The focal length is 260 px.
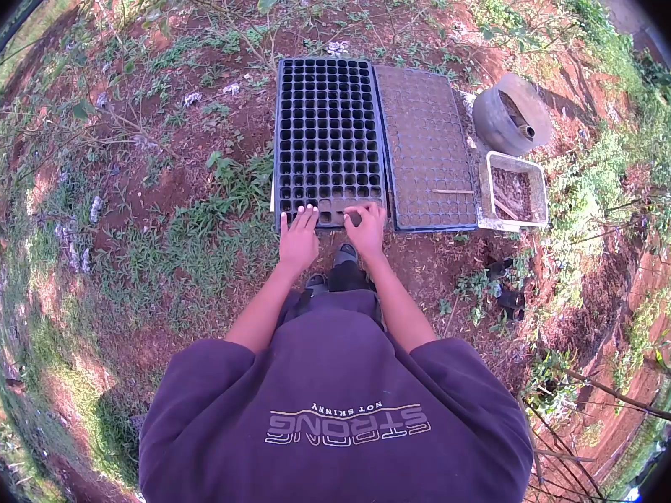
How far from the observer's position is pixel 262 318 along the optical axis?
15.84 inches

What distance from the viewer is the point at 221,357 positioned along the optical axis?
0.30m

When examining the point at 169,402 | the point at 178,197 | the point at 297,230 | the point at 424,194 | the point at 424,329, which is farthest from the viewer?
the point at 178,197

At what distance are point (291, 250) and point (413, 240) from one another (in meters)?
1.09

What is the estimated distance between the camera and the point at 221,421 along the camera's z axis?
185mm

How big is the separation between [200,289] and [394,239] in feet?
3.81

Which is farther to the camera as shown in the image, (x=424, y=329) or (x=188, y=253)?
(x=188, y=253)

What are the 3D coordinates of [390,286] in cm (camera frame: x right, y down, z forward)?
(10.3, 6.6, 47.0)

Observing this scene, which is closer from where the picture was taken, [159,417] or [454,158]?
[159,417]

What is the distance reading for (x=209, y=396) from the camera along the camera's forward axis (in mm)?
215

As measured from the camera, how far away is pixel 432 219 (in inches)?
25.73

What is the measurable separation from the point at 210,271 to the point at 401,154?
3.912 feet

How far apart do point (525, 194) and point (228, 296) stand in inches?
59.52

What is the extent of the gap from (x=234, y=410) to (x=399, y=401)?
0.17 m

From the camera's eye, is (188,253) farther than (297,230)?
Yes

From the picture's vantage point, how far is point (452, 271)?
1.43 m

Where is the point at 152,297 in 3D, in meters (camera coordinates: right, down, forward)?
(-1.163, 0.294, 1.322)

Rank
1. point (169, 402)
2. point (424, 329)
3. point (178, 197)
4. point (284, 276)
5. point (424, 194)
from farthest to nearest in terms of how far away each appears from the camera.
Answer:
point (178, 197) > point (424, 194) > point (284, 276) > point (424, 329) > point (169, 402)

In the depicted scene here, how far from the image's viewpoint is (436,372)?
0.28 meters

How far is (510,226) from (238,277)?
132.4cm

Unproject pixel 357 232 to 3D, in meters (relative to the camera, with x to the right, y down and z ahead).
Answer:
(0.047, -0.039, 0.548)

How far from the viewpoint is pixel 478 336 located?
4.660 feet

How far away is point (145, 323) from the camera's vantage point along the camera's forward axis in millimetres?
1337
